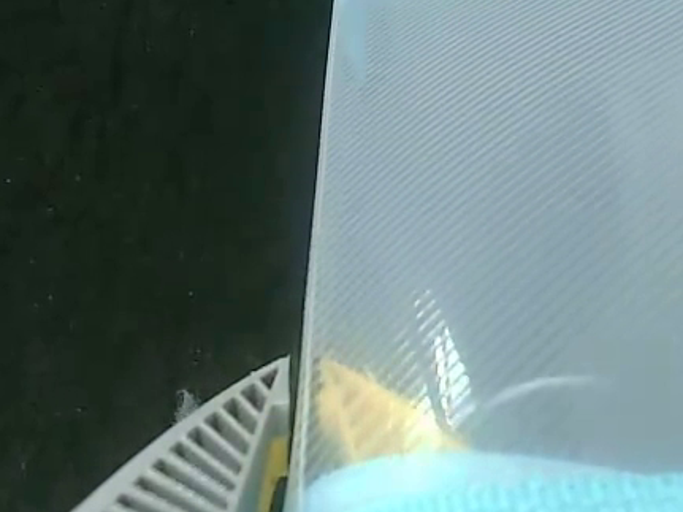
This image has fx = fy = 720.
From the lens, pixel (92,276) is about 21.4 centimeters away.
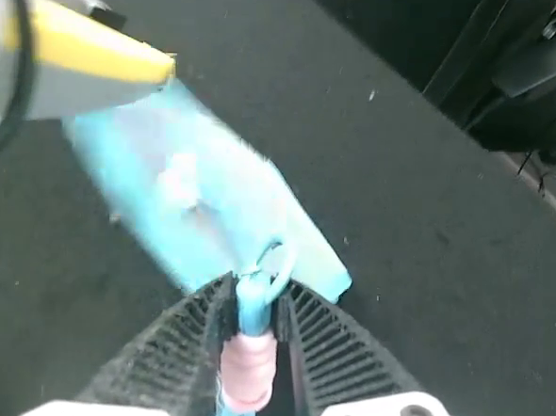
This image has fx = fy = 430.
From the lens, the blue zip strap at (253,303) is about 12.6 centimeters away.
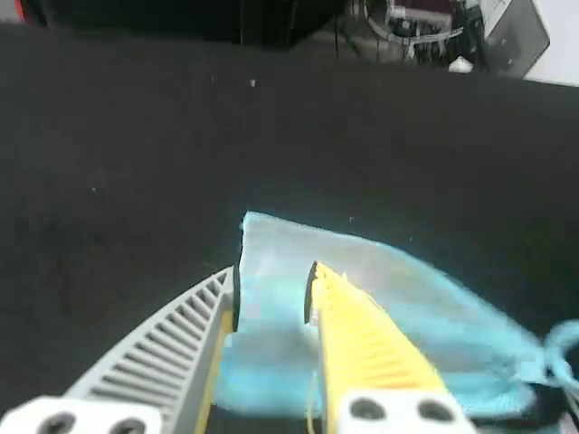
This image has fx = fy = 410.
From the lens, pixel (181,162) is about 39.0 centimeters away.
